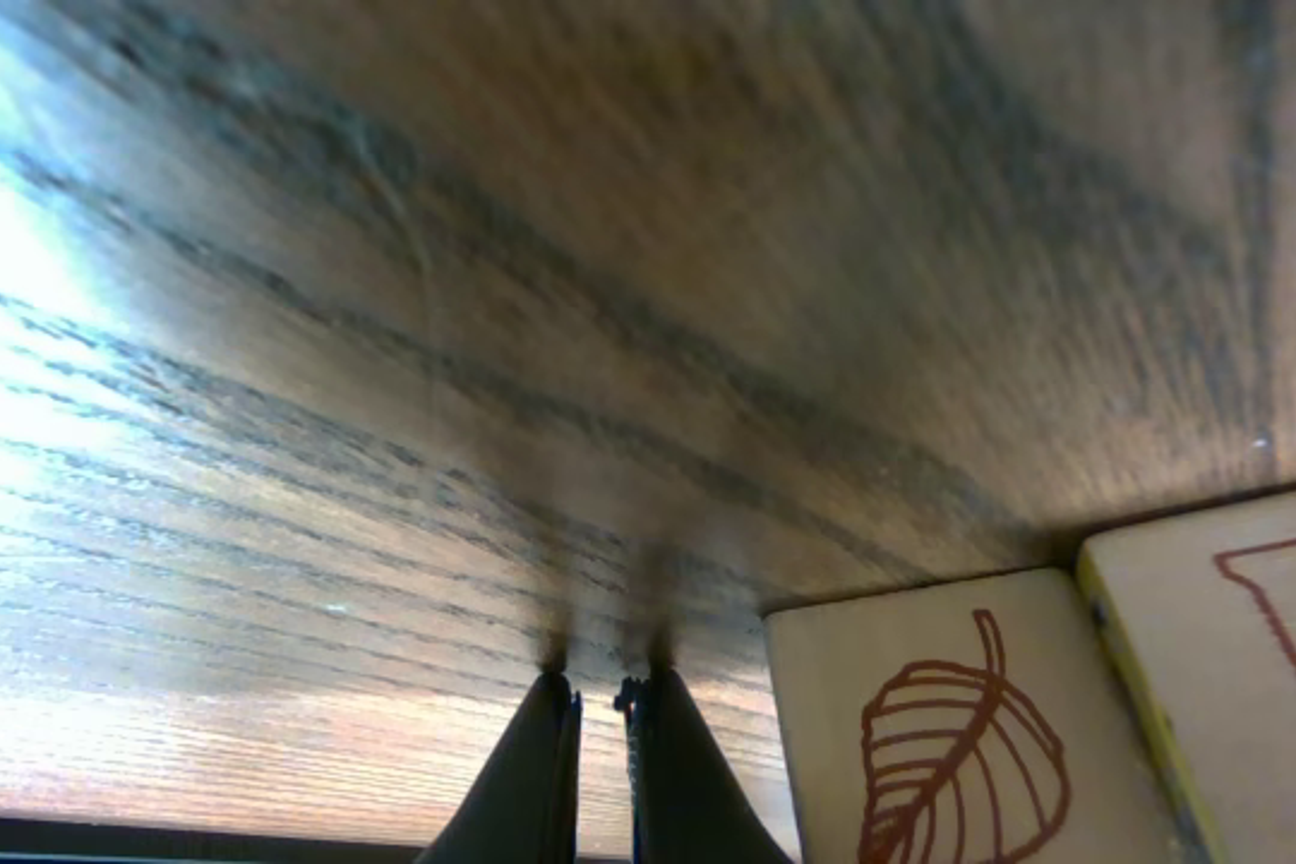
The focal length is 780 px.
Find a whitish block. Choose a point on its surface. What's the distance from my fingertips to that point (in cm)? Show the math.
Where the fingertips would meet: at (586, 710), depth ≈ 9.5 cm
Whitish block: at (961, 740), depth ≈ 6.5 cm
Ahead = object depth − fingertip depth = 6.5 − 9.5 = -3.0 cm
Right of the fingertips ≈ 3.2 cm
Down from the fingertips ≈ -0.8 cm
Straight-line distance = √(ahead² + right² + down²) = √((-3.0)² + 3.2² + (-0.8)²) = 4.5 cm
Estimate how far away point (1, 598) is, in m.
0.07
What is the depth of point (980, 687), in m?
0.07
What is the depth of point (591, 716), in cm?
11.0
